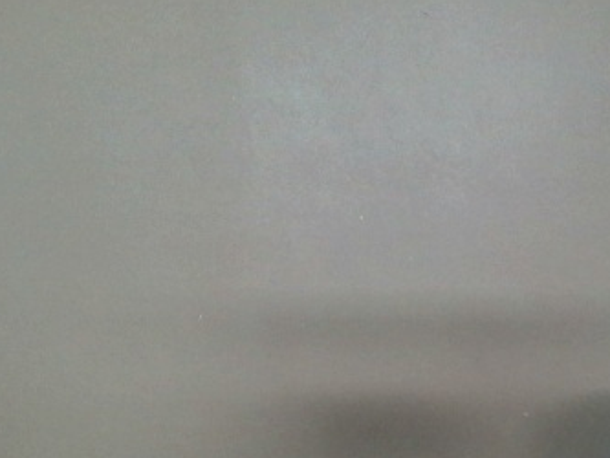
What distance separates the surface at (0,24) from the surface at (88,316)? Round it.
Roughly 23 cm in a straight line.
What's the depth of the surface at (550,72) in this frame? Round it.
I'd estimate 52 cm.
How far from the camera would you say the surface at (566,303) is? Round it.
Its depth is about 53 cm.
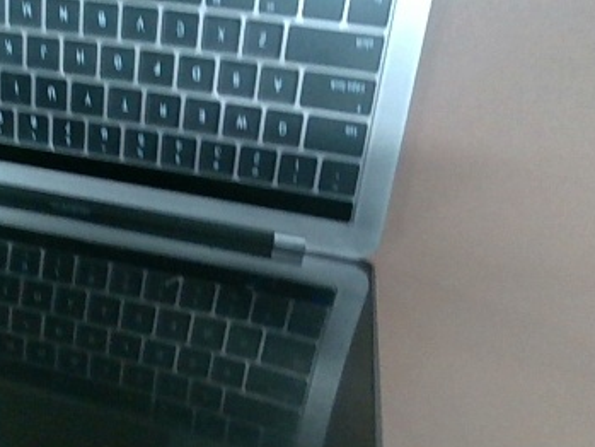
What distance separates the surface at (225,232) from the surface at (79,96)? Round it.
Roughly 10 cm in a straight line.
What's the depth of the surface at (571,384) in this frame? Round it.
I'd estimate 33 cm.
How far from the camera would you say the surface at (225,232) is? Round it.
Its depth is about 32 cm.
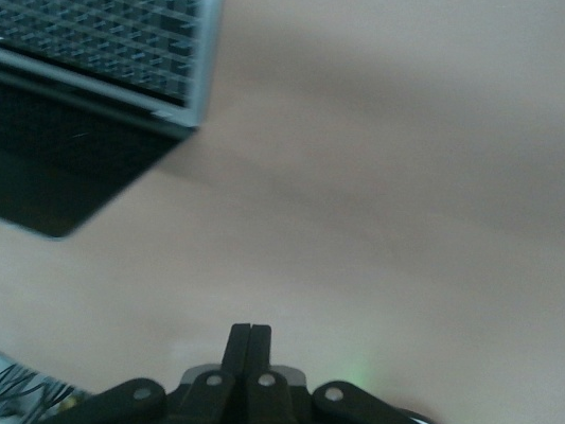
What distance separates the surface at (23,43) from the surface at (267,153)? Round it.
Roughly 27 cm in a straight line.
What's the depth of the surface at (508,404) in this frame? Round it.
I'd estimate 52 cm.
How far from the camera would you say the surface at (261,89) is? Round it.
Its depth is about 39 cm.
